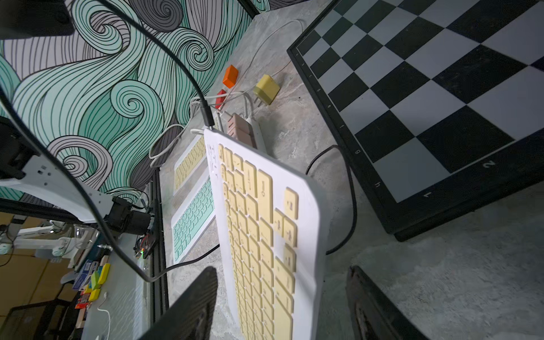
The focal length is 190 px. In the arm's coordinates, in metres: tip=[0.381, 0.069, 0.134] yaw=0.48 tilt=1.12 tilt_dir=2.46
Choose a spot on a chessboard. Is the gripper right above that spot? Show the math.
Chessboard: pixel (422, 76)
Going straight down, the gripper lands at: (283, 277)
Gap right in the image ≈ 0.099 m
Gap up in the image ≈ 0.159 m
Image right, in the arm's axes = (cos(yaw), sin(yaw)) = (cos(0.48), sin(0.48)) = (0.887, 0.462)
Image up, in the arm's axes = (-sin(yaw), cos(yaw)) = (-0.462, 0.887)
Move = gap right × image right + gap up × image up = 0.099 × (0.887, 0.462) + 0.159 × (-0.462, 0.887) = (0.014, 0.187) m
New position = tip + move = (0.381, 0.069) + (0.014, 0.187) = (0.395, 0.256) m
Length of the move = √(0.014² + 0.187²) = 0.188 m
Lined up (within 0.02 m)? 0.188 ≥ 0.02, so no
